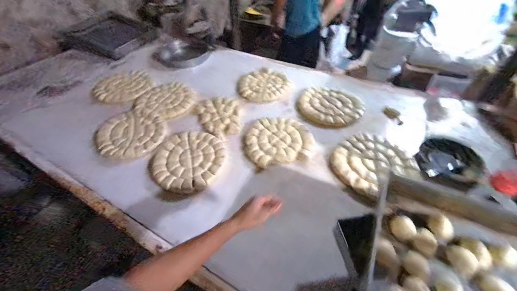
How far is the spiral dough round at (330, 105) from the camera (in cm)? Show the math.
Opposite edges: (296, 102), (363, 113)
Physical span: about 32.7 cm
Span in the image = sqrt((363 - 296)^2 + (113 - 102)^2) = 68 px
Focal length: about 220 px
Distance from the camera = focal length * physical span / span in the image = 220 * 32.7 / 68 = 105.8 cm
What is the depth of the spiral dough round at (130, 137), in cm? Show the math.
Opposite edges: (95, 145), (167, 124)
Physical span: about 31.7 cm
Span in the image = sqrt((167 - 95)^2 + (145 - 124)^2) = 75 px
Distance from the camera = focal length * physical span / span in the image = 220 * 31.7 / 75 = 93.0 cm
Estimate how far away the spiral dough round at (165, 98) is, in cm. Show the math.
Opposite edges: (133, 108), (193, 90)
Physical span: about 31.2 cm
Span in the image = sqrt((193 - 133)^2 + (108 - 90)^2) = 63 px
Distance from the camera = focal length * physical span / span in the image = 220 * 31.2 / 63 = 109.0 cm
